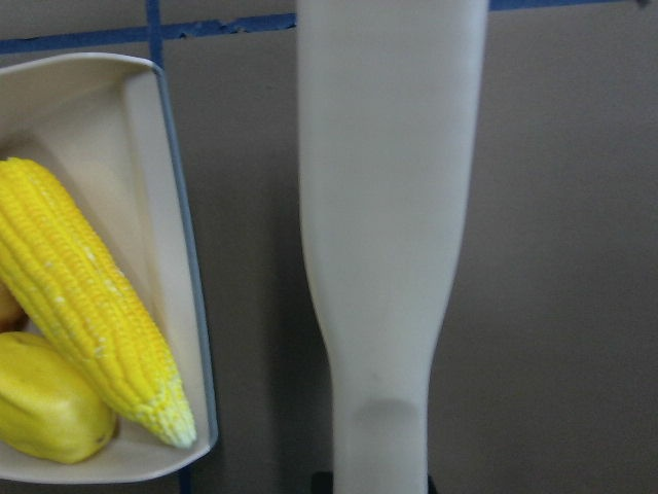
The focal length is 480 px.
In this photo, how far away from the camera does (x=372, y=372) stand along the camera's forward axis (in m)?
0.173

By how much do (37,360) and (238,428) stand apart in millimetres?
146

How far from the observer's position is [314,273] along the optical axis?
0.569 ft

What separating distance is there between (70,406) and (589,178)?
34.8 centimetres

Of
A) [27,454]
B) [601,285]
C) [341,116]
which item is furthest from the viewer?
[601,285]

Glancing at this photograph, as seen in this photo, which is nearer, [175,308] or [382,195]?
[382,195]

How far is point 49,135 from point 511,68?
11.89 inches

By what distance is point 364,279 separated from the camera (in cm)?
16.8

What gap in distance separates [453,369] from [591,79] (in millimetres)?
214

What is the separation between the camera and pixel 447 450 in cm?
34.8

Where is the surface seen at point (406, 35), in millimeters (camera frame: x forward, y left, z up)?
(157, -25, 69)

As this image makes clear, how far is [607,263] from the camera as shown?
320 millimetres

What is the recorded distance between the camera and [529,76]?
1.012ft

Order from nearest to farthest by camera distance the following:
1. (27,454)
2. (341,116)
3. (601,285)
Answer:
1. (341,116)
2. (27,454)
3. (601,285)

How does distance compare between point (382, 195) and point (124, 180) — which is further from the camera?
point (124, 180)

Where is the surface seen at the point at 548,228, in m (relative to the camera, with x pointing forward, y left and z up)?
(0.321, -0.147, 0.011)

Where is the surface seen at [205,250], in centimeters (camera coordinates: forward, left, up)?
(33.2, 8.7, -0.4)

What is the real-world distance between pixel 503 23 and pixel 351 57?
200 millimetres

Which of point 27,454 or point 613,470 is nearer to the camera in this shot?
point 27,454

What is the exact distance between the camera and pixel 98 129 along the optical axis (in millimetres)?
306

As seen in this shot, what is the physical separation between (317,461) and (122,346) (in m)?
0.169

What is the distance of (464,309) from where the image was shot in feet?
1.094

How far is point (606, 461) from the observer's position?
0.337 metres
